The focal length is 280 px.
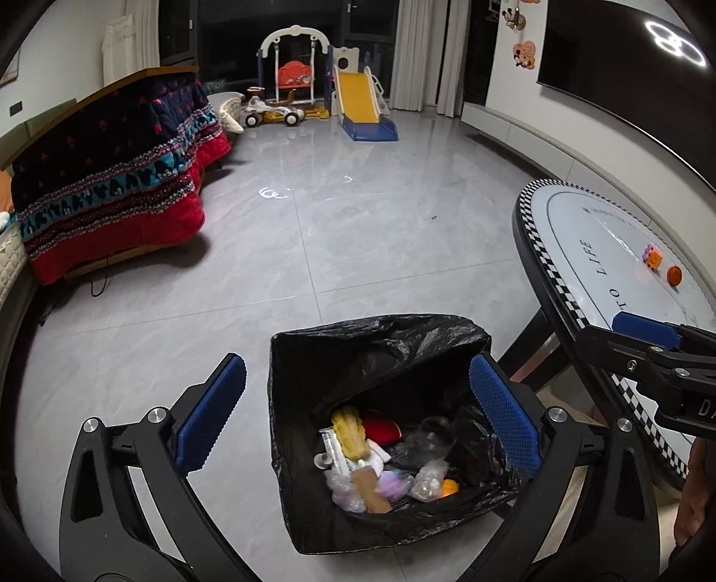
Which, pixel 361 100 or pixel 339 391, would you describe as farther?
pixel 361 100

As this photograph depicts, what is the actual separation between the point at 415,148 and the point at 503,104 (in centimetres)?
110.1

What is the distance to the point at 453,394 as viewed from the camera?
0.393 m

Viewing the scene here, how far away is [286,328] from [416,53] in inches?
137.02

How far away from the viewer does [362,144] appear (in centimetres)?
174.2

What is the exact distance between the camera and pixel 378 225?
3.343 feet

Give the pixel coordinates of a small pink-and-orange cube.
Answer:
(652, 257)

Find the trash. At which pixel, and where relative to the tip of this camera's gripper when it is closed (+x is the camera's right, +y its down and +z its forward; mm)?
(385, 461), offset (48, 295, 313)

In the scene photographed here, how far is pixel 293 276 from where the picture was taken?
0.803 metres

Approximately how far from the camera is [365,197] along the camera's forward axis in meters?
1.167

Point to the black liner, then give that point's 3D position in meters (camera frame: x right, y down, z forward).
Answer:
(403, 349), at (0.064, 0.095, 0.402)

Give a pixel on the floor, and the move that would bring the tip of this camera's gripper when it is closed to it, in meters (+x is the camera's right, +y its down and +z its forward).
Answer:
(358, 233), offset (-0.005, -0.222, 0.844)

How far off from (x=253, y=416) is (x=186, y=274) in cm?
53.7

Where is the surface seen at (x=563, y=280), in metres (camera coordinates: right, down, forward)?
(0.230, -0.006, 0.251)

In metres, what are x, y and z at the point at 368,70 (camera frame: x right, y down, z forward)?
(0.079, -2.043, 2.043)

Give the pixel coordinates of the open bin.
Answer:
(381, 430)

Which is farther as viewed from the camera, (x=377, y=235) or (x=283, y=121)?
(x=283, y=121)

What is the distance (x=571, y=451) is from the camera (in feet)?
0.152

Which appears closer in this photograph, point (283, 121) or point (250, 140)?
point (250, 140)

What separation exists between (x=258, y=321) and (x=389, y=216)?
65.6 cm

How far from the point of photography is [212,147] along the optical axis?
1.107 metres

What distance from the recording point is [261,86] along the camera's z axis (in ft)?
6.581
